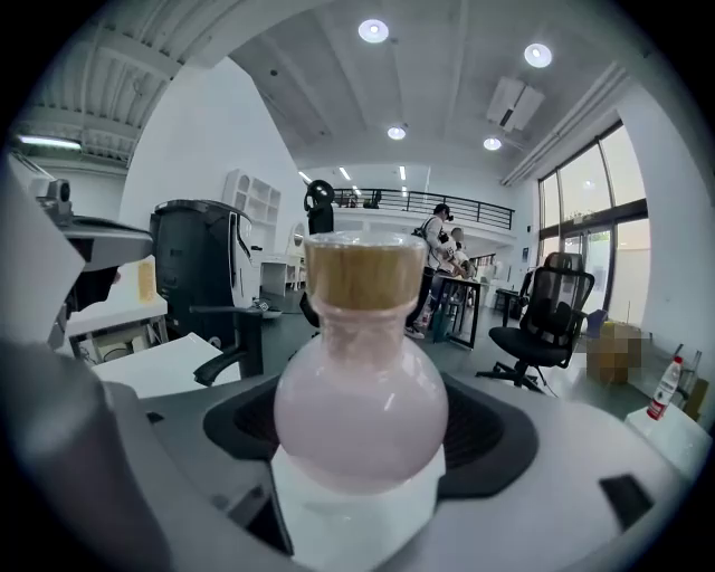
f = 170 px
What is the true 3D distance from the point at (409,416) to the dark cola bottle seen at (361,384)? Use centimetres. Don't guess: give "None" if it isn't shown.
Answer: None
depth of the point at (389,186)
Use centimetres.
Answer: 558 cm
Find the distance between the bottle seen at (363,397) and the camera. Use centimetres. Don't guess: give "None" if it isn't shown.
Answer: 5 cm
